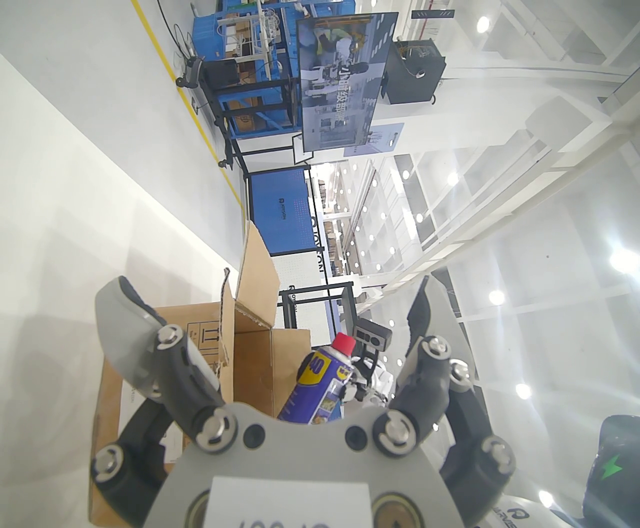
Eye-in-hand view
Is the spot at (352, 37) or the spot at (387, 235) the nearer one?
spot at (352, 37)
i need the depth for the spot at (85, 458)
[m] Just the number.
0.22
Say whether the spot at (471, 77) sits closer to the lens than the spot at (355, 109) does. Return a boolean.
False
